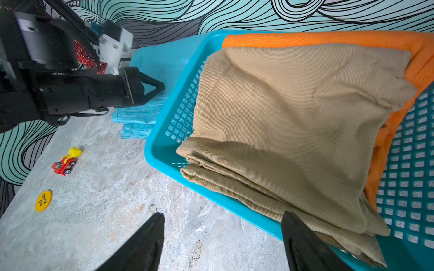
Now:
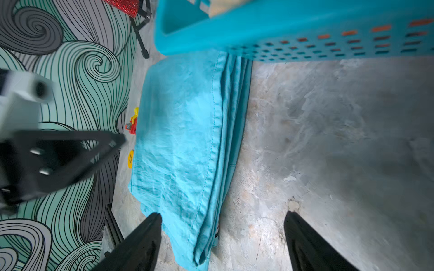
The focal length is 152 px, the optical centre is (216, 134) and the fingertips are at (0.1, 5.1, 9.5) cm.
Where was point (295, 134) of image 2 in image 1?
[205, 205]
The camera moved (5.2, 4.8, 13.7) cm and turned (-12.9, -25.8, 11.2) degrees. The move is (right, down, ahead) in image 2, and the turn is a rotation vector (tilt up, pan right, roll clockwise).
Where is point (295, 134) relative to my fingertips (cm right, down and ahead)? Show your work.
In image 1: (205, 205)
Lens distortion: small, but non-square pixels can throw off triangulation
Estimated depth: about 13.6 cm
Right of the camera = (x - centre x) * depth / focal length = (295 - 216) * 13.6 / 152 = 7.1 cm
Down from the camera = (y - centre y) * depth / focal length = (134 - 134) * 13.6 / 152 = 0.0 cm
Offset = (right, down, depth) - fingertips = (7.1, 0.0, 13.6) - (0.1, 5.1, 9.5) = (7.0, -5.1, 4.1) cm
Between the fingers? no
